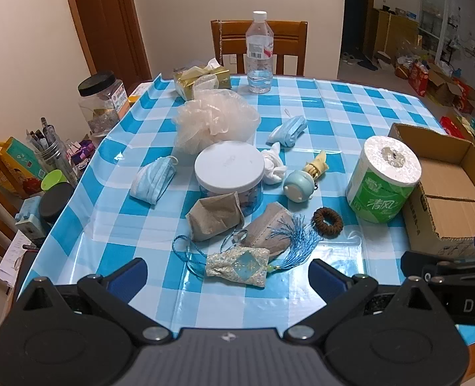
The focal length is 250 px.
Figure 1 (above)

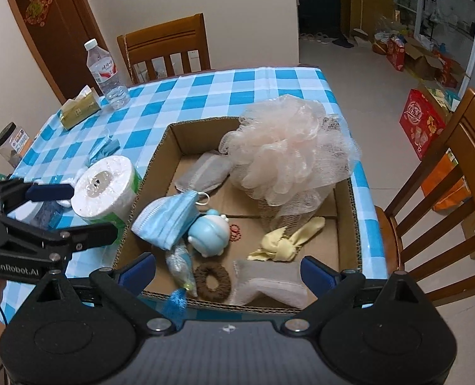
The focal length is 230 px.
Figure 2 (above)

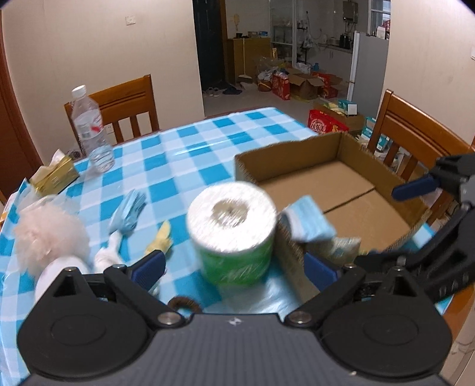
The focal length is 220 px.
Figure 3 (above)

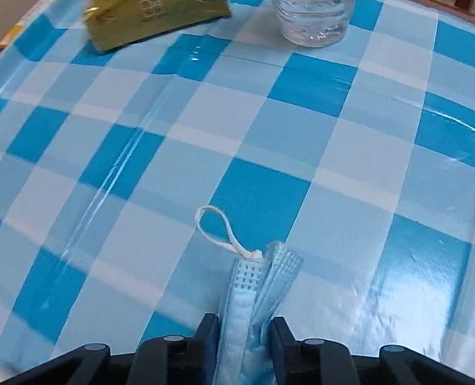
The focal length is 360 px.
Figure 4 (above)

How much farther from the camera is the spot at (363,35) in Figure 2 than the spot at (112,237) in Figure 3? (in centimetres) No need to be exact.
223 cm
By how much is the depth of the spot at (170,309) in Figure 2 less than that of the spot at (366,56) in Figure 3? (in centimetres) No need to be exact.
139 cm
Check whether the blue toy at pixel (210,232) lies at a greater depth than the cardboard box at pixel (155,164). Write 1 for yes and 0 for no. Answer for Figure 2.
0
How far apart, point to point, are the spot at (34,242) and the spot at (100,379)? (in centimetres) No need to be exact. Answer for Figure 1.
44 cm
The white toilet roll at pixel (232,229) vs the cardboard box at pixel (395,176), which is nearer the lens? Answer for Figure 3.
the white toilet roll
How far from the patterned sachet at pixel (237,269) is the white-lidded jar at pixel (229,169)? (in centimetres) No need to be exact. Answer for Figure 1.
13 cm
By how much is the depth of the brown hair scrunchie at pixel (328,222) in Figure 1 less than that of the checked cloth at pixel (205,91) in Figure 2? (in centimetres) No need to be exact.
19 cm
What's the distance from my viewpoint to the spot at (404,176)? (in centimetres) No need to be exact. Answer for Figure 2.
122 cm
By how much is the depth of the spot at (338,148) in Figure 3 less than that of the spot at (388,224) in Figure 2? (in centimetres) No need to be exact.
18 cm
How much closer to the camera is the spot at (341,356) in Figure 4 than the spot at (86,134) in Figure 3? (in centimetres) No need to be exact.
32 cm
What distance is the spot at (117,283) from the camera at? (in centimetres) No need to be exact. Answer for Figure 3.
8 cm
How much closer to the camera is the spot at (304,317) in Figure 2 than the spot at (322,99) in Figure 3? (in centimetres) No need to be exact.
300 cm
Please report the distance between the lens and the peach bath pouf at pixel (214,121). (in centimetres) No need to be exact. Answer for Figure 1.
36 cm
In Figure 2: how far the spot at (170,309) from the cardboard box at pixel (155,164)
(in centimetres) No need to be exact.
20 cm
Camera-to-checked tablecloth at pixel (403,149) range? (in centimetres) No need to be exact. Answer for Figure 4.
23 cm
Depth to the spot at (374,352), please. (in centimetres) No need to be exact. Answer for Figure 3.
4 cm
